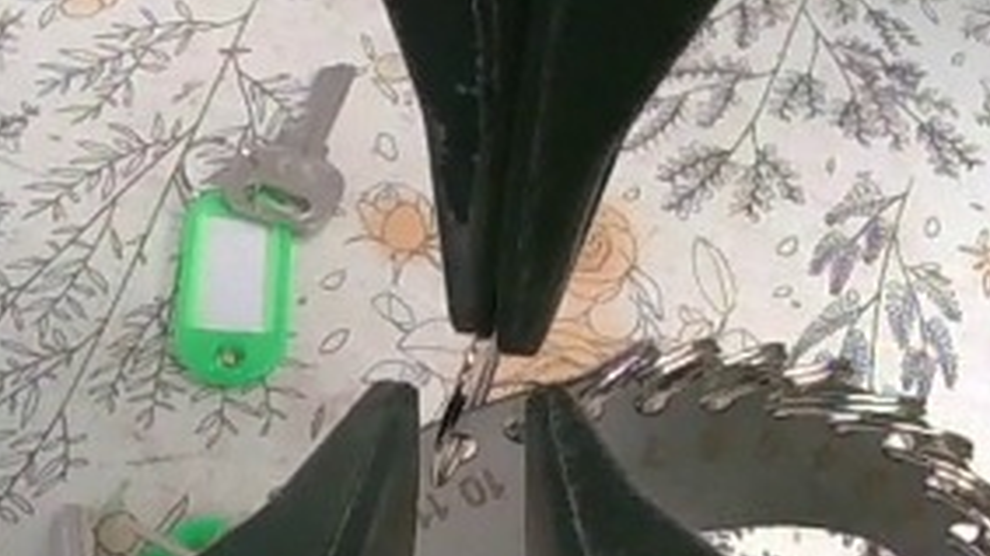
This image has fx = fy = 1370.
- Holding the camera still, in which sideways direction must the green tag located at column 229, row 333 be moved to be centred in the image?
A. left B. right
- B
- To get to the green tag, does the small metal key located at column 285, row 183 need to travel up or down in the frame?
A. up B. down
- B
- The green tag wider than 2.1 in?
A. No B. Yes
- A
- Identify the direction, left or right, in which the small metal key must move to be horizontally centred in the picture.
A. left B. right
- B
